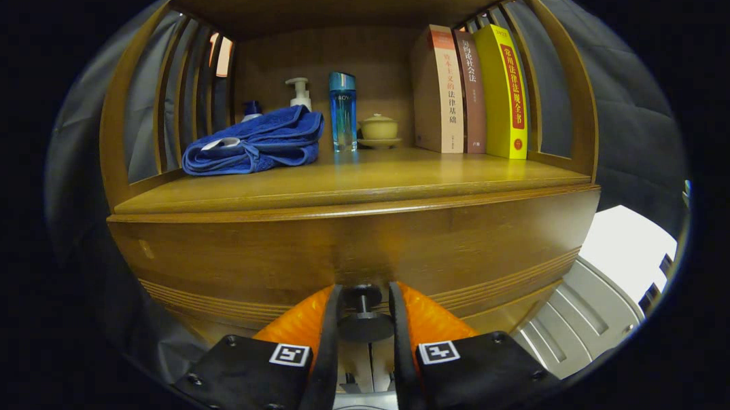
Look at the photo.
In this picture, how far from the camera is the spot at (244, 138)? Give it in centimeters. The depth is 23.2 centimeters.
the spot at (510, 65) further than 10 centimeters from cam Yes
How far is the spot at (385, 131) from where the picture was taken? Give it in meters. Its depth is about 0.392 meters.
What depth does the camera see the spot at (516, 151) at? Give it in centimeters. I'd say 27.2 centimeters.
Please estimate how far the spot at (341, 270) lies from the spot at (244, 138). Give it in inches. Close to 8.5 inches.
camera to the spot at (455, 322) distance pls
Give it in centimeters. Close to 8.7 centimeters.
